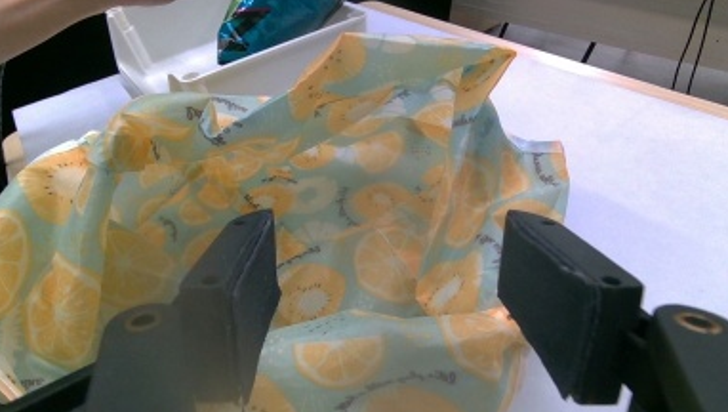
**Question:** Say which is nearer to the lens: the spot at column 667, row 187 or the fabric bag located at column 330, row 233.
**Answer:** fabric bag located at column 330, row 233

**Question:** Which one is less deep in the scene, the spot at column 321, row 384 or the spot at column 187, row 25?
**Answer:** spot at column 321, row 384

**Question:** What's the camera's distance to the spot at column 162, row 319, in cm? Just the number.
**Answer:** 6.4

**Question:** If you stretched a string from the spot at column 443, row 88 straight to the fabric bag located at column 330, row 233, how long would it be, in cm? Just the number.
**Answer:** 9.8

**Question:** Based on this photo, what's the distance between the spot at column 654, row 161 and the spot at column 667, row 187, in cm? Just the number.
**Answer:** 3.2

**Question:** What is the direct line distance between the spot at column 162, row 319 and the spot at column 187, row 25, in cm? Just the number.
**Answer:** 60.9

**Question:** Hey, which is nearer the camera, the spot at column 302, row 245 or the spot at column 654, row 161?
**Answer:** spot at column 302, row 245

